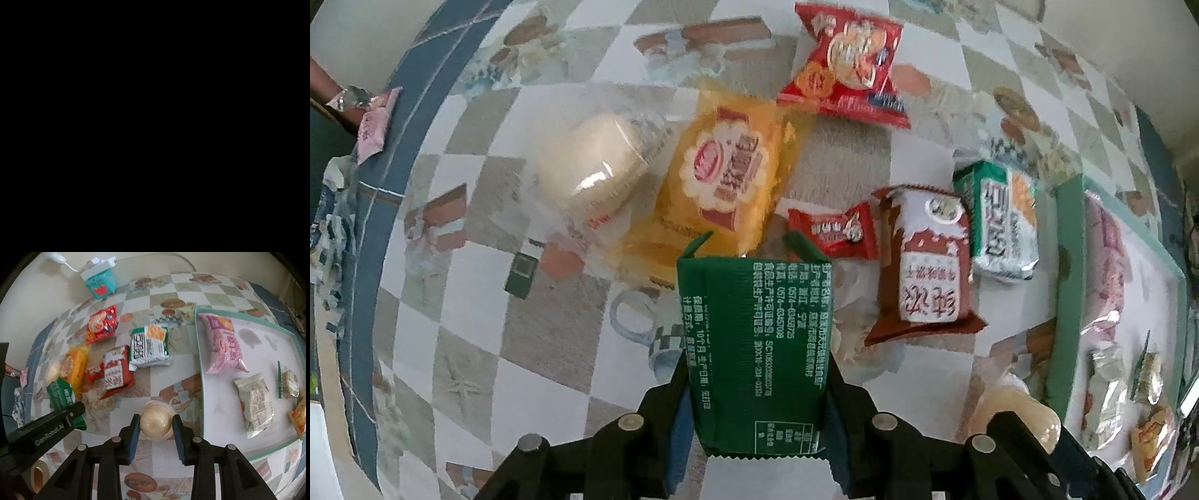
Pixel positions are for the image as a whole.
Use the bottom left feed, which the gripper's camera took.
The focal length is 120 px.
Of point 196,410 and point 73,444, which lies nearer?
point 196,410

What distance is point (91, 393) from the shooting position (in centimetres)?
18.6

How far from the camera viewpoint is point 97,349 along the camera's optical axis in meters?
0.209

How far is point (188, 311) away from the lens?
0.627 feet

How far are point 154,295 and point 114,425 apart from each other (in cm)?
29.3

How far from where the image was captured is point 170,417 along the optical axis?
4.42 inches

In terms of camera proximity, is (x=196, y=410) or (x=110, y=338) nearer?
(x=196, y=410)

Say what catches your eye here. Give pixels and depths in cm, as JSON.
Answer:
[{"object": "tray", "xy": [220, 395], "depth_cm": 14.4}, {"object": "round pastry", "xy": [155, 422], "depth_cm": 10.3}]

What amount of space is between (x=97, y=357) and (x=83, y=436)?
0.152 m

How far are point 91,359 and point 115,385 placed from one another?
10.5 cm

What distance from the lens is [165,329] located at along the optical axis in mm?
164

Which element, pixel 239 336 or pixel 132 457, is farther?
pixel 239 336

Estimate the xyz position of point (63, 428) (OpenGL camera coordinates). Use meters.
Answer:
(-0.075, -0.034, -0.069)

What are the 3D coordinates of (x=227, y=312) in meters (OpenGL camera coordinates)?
(0.125, 0.127, -0.144)

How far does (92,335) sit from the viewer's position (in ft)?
0.635

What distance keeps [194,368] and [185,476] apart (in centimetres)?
16.0

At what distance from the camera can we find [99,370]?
178 millimetres

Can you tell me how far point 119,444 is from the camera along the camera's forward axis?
0.069 meters
